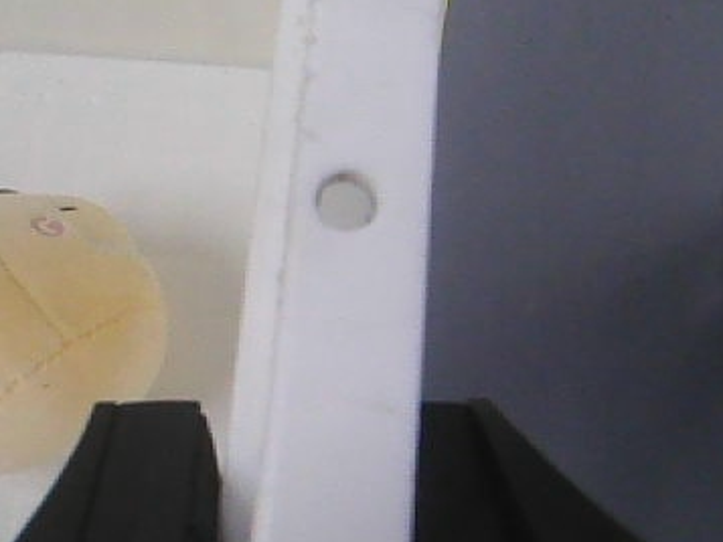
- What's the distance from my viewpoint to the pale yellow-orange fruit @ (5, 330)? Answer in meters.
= 0.258
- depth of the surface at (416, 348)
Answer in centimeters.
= 9.1
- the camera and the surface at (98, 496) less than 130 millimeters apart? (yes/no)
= Yes
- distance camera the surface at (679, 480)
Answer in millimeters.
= 1121
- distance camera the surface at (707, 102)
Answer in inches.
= 50.7
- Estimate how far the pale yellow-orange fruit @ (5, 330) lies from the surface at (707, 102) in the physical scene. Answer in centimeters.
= 117.8
